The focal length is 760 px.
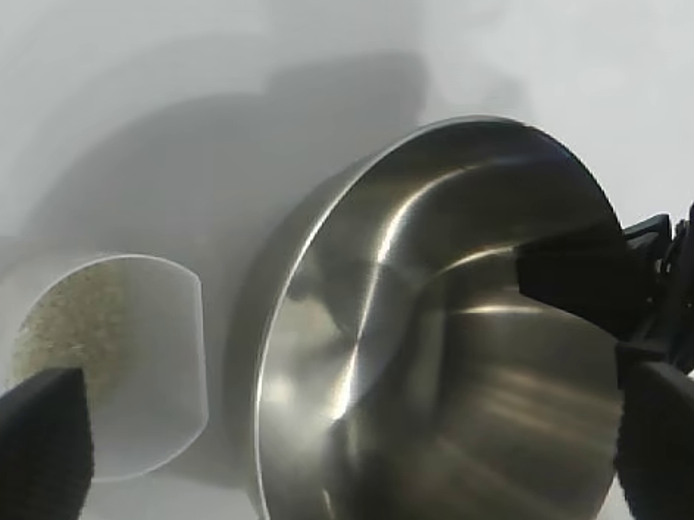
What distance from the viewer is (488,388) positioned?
1.338 feet

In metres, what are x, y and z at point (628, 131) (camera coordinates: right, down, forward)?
(0.202, -0.092, 0.540)

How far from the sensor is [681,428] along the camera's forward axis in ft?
0.34

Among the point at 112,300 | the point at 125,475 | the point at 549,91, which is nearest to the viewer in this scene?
the point at 125,475

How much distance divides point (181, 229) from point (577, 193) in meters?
0.18

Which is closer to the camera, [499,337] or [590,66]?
[499,337]

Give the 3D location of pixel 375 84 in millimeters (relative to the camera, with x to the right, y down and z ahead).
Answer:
(15, -94, 402)

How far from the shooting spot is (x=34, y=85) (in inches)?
11.86

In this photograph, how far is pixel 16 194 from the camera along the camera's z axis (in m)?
0.30

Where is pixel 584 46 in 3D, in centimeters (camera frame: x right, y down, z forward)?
(15.9, -14.3, 50.4)

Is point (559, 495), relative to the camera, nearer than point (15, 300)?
No

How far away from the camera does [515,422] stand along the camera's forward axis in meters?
0.40

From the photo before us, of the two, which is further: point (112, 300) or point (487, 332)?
point (487, 332)

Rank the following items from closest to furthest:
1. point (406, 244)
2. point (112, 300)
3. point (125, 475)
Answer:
point (125, 475) → point (112, 300) → point (406, 244)

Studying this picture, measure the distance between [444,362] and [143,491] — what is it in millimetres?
167

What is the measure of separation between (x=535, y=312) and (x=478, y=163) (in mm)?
90

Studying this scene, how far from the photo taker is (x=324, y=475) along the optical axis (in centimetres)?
38.5

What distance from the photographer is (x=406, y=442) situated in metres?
0.41

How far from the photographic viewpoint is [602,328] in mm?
367

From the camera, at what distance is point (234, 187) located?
0.36 m

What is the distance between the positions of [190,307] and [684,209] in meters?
0.46

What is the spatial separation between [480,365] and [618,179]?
0.21 meters

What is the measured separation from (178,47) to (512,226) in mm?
183
